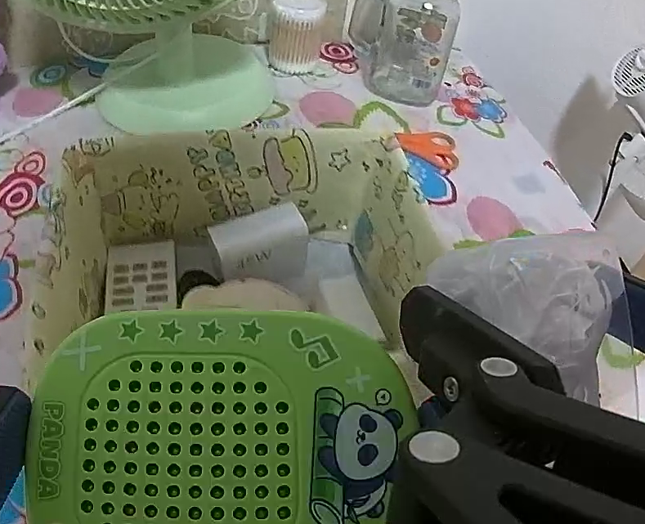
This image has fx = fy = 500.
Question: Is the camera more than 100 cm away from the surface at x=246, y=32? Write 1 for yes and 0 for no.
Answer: 0

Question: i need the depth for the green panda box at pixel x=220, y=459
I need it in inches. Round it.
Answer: That's 4 in.

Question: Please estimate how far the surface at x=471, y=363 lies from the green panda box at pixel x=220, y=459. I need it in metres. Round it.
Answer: Roughly 0.06 m in a straight line.

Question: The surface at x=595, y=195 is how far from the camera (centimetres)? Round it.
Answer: Roughly 74 cm from the viewpoint.

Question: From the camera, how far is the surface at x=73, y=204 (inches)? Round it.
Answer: Estimated at 10 in.

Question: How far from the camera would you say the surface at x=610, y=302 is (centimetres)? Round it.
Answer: 12 cm, roughly.

